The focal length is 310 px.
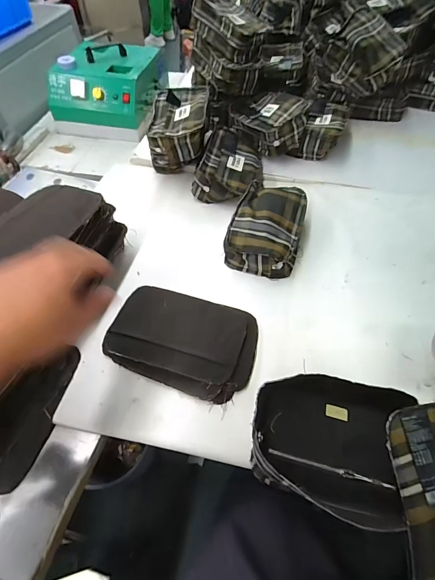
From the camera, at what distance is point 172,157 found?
68.1 cm

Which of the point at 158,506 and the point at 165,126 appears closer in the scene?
the point at 165,126

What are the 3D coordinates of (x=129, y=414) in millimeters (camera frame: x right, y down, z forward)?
(-119, 168, 424)

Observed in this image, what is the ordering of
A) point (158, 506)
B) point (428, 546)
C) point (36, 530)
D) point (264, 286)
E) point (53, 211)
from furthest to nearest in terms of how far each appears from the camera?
1. point (158, 506)
2. point (264, 286)
3. point (53, 211)
4. point (36, 530)
5. point (428, 546)

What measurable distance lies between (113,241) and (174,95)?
40.3 centimetres

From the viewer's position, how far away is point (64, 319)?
259mm

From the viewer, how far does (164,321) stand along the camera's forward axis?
1.634ft

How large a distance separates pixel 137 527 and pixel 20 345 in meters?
0.95

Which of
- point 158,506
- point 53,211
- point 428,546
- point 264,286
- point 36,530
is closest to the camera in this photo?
point 428,546

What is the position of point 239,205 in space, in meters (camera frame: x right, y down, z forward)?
(0.042, -0.159, 0.588)

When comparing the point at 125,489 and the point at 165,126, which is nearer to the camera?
the point at 165,126

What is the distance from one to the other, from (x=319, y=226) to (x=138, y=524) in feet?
3.18

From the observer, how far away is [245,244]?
541 mm

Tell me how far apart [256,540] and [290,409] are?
7.59 inches

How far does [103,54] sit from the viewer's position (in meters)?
1.09

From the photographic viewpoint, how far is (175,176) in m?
0.76

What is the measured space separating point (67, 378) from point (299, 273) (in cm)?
41.7

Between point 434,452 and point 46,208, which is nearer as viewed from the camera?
point 434,452

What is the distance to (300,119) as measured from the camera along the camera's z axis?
2.347ft

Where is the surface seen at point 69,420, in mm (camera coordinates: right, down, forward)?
(-203, 178, 431)

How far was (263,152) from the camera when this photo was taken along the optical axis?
76.2cm

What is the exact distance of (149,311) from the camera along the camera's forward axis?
19.57 inches

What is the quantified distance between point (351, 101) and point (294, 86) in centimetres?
16.4
